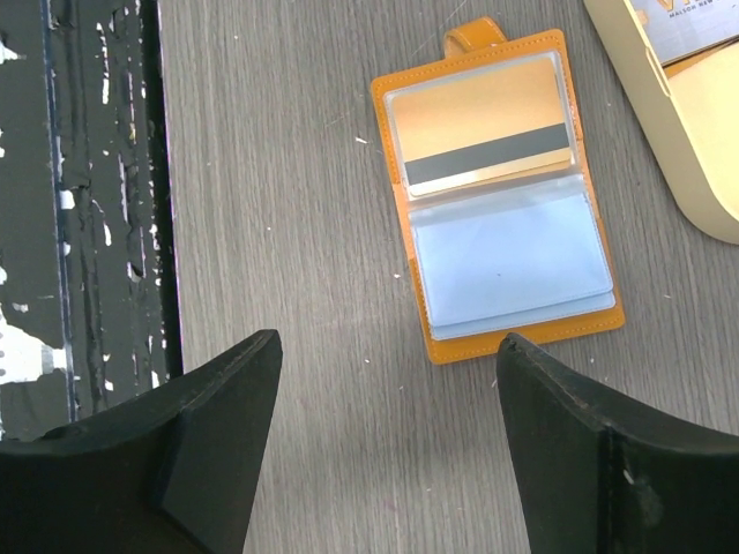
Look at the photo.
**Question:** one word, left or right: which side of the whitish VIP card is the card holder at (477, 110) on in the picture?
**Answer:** Left

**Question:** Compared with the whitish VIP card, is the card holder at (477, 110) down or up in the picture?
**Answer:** Down

